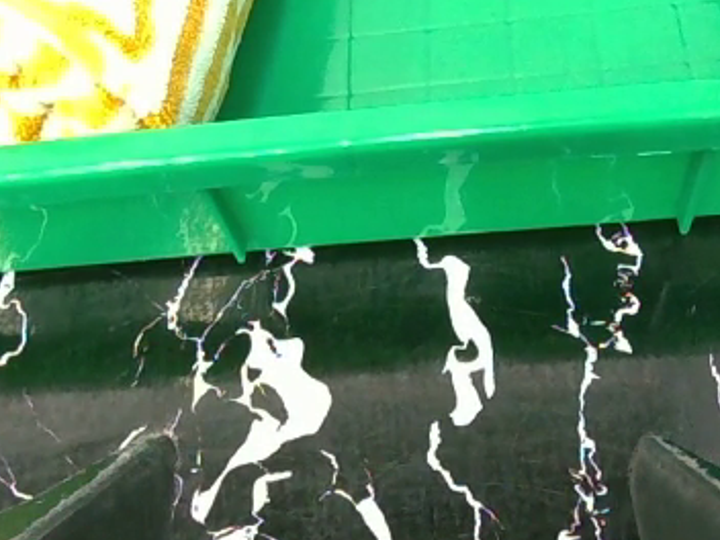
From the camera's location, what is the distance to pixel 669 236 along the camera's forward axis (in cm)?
22.7

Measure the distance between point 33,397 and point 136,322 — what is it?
0.119 ft

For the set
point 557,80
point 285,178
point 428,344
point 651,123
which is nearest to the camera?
point 651,123

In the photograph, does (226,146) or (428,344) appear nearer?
(226,146)

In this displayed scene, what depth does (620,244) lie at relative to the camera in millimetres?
229

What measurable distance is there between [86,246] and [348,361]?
0.083 meters

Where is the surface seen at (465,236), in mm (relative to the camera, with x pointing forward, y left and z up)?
(239, -31, 10)

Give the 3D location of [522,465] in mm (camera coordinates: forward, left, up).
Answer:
(200, -42, -50)

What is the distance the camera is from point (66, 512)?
0.106 meters

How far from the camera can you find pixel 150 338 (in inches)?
9.46

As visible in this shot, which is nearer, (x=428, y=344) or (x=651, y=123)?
(x=651, y=123)

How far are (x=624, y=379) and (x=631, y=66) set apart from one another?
110 mm

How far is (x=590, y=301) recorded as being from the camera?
22.1cm

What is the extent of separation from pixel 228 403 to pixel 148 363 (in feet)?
0.096

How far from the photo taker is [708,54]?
258mm

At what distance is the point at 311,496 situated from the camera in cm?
20.6

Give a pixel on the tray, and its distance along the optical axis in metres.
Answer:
(565, 121), 0.177 metres

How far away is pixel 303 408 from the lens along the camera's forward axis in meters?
0.220
